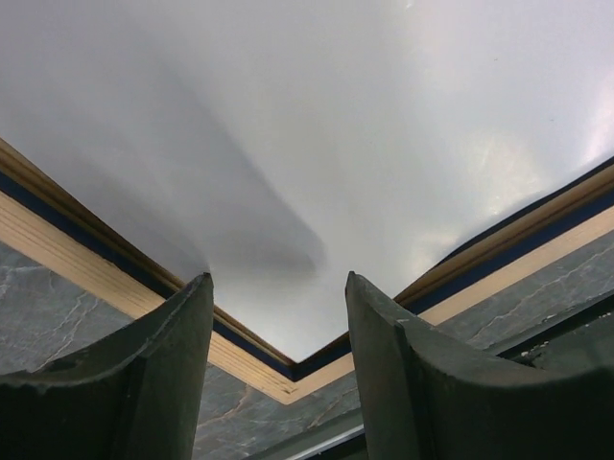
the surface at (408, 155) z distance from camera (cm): 15.4
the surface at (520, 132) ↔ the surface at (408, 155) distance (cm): 4.4
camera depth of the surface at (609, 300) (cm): 25.5
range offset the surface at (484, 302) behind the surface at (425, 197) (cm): 5.9
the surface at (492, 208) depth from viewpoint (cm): 17.6
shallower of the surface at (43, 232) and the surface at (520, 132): surface at (43, 232)
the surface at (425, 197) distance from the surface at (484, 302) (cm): 9.2
